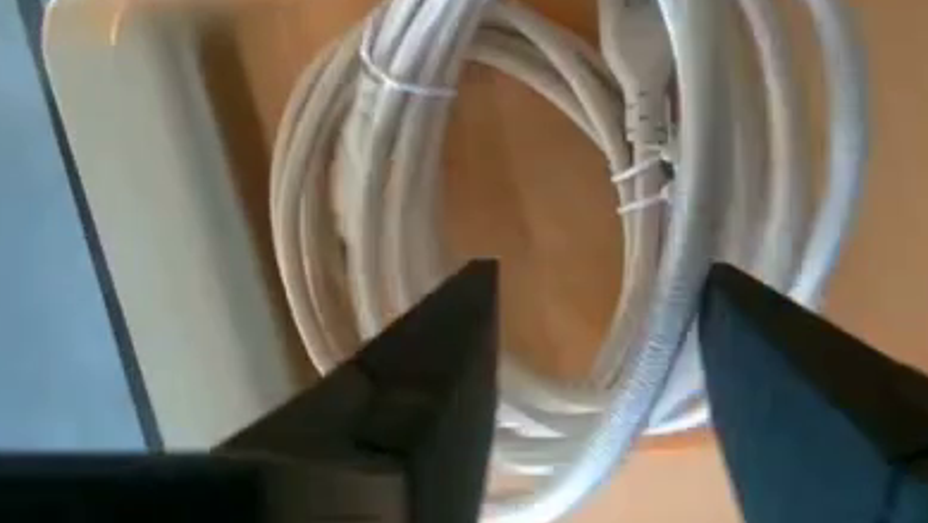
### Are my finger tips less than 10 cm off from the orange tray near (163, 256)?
no

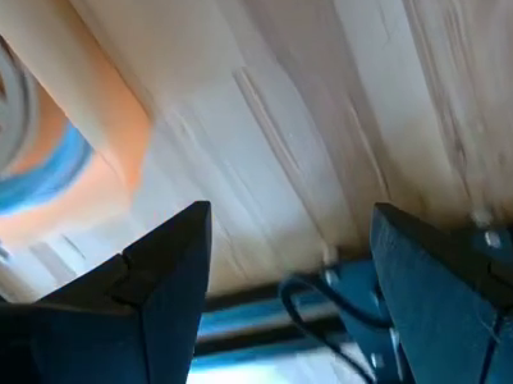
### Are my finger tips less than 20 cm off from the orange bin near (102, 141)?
yes

